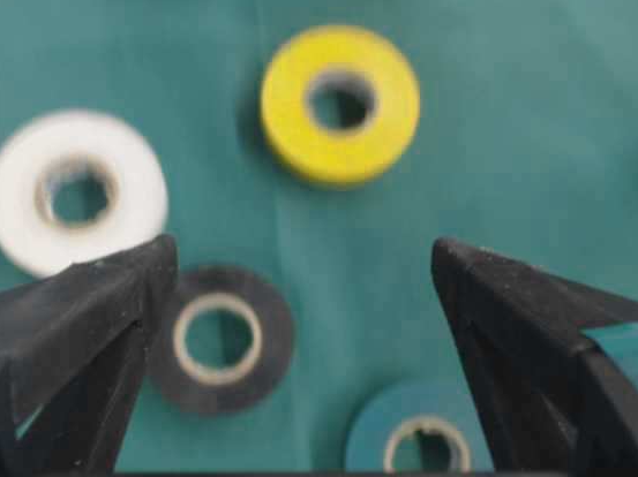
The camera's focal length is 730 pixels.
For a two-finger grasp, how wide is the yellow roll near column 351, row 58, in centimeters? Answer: approximately 7 centimeters
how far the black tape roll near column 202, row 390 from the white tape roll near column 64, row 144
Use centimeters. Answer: approximately 12 centimeters
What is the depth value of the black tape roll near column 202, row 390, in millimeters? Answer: approximately 311 millimeters
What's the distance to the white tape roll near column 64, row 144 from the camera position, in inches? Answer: approximately 13 inches
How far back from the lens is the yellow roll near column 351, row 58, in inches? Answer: approximately 14 inches
